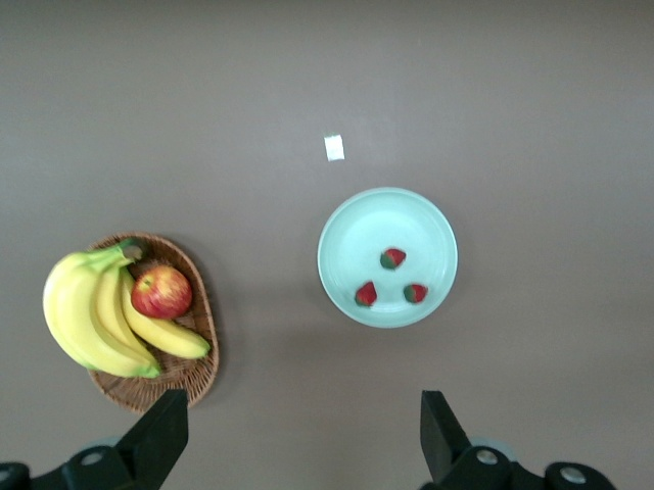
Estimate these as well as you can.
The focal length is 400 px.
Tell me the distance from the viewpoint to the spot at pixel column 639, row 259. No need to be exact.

22 in

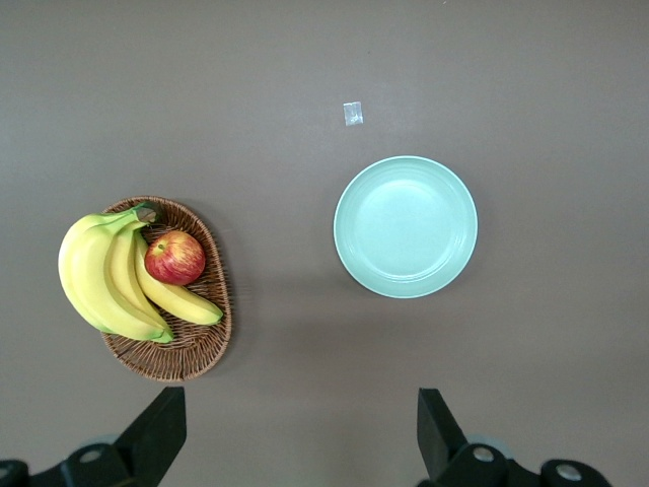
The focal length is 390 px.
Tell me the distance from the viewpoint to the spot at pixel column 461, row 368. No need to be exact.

23 in

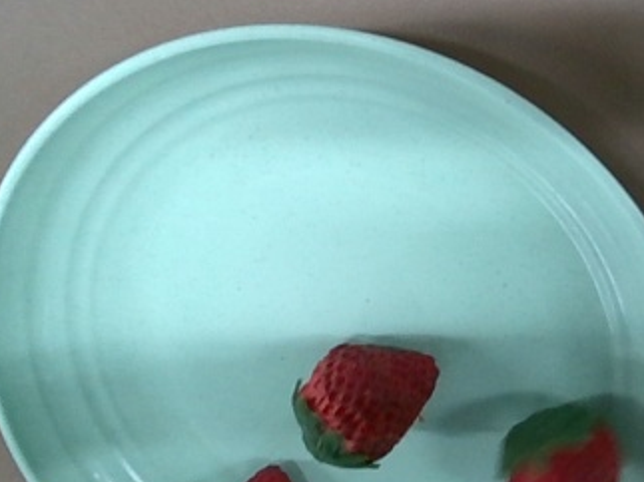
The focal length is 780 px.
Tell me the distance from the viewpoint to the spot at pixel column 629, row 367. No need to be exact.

8 in

